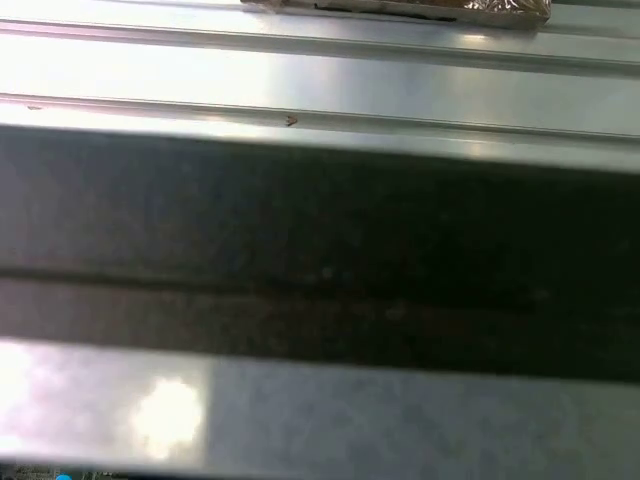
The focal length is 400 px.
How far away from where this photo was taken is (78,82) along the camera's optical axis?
7.98 inches

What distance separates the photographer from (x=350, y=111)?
8.03 inches

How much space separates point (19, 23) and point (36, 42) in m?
0.013

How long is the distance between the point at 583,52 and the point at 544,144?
0.180 ft

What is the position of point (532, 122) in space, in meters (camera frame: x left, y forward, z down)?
(-0.111, 0.204, -0.063)

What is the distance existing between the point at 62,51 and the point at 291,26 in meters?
0.120

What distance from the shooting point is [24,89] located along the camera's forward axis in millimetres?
202

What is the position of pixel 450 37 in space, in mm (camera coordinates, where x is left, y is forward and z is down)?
(-70, 207, -109)

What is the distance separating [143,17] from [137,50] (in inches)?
0.70

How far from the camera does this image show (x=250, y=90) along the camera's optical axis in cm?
20.4

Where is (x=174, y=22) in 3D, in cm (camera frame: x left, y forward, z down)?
(7.5, 20.5, -11.6)

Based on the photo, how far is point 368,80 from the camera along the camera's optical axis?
0.205m

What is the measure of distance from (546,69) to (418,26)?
71 mm

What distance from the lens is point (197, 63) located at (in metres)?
0.205

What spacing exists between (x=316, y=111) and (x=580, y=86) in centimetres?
14.0

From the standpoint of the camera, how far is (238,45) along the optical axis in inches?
8.09

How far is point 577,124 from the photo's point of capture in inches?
8.04

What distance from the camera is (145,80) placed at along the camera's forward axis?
0.203m
